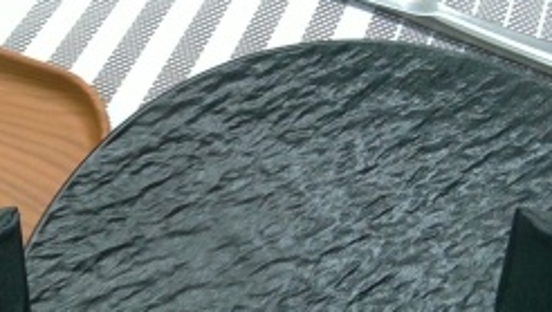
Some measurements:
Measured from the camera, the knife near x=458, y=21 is 20.2 cm away.
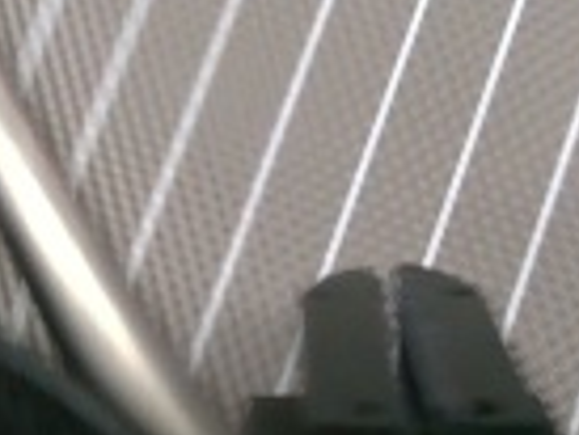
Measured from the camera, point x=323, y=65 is 13.1 cm away.
